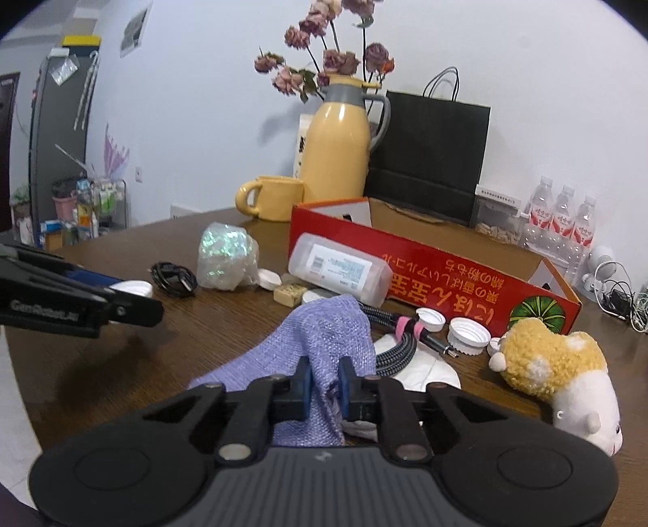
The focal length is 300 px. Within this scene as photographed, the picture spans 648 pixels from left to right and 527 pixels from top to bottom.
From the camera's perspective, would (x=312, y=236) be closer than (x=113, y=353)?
No

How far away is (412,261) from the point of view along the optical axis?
0.927 ft

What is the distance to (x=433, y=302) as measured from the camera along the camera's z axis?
11.24 inches

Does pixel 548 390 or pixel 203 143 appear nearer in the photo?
pixel 548 390

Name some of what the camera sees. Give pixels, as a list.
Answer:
- lilac woven fabric pouch (319,340)
- pink band (401,326)

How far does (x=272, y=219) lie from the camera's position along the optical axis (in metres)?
0.55

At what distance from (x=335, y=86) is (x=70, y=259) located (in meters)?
0.56

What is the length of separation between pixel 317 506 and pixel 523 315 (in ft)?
0.90

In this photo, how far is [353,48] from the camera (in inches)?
25.83

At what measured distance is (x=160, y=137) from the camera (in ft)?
3.86

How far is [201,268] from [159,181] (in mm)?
1336

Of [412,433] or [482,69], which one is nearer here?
[412,433]

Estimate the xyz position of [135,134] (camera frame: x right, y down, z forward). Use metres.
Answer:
(-1.073, -0.891, 1.286)

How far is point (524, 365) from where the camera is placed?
7.06 inches

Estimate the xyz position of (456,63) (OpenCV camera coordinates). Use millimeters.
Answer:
(335, -581, 544)

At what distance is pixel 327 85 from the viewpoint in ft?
1.82

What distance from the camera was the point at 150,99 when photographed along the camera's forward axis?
1.15 m

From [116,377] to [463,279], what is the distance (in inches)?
11.51
